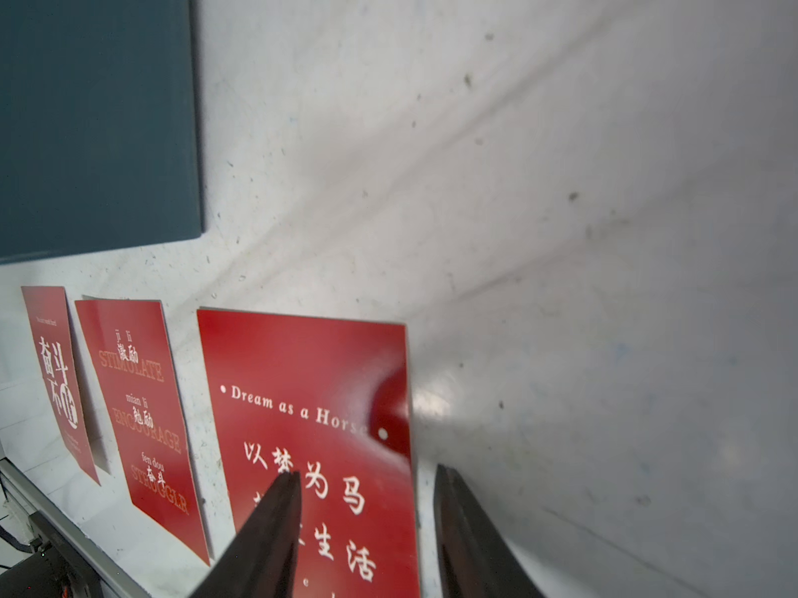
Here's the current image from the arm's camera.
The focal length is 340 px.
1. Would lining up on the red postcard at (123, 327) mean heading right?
no
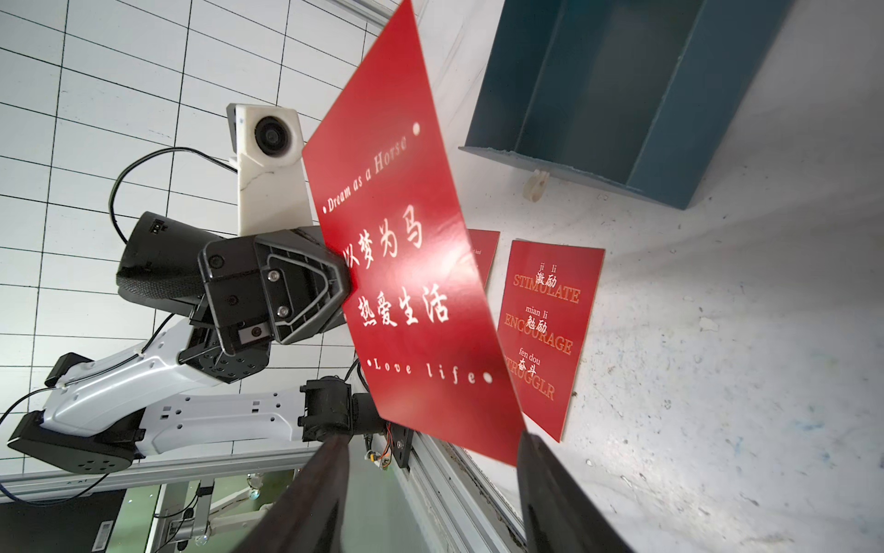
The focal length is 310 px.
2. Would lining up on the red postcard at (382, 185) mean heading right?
no
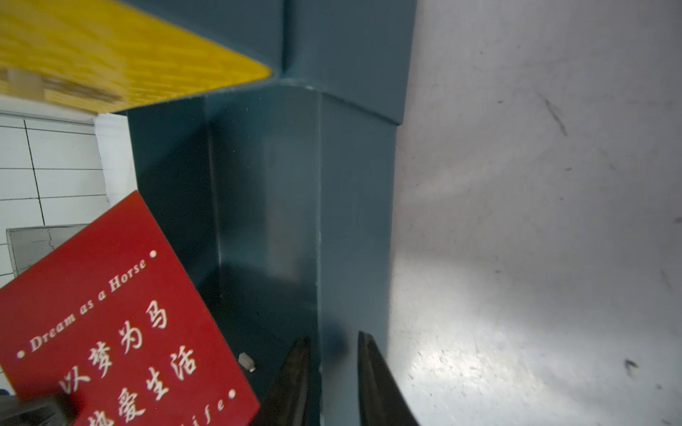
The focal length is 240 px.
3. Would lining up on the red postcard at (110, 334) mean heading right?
no
